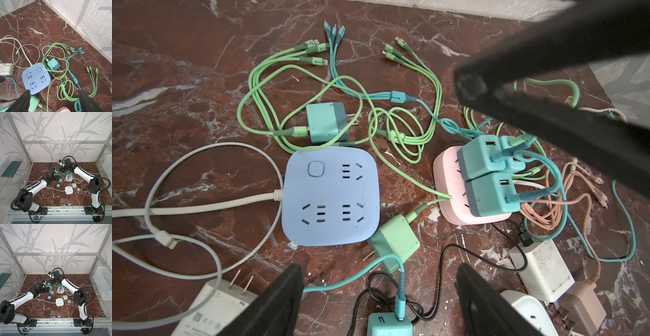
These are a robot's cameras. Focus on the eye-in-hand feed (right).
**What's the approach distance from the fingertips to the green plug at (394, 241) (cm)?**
9 cm.

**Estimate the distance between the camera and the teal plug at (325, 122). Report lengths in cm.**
22 cm.

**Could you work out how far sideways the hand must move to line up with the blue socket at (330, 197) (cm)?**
5 cm left.

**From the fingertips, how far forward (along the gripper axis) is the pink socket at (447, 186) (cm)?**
14 cm.

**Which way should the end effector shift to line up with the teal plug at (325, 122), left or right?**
Left.

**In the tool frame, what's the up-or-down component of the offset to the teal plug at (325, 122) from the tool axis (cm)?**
3 cm up.

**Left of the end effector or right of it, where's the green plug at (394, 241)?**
Right.

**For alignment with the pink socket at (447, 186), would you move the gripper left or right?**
Right.

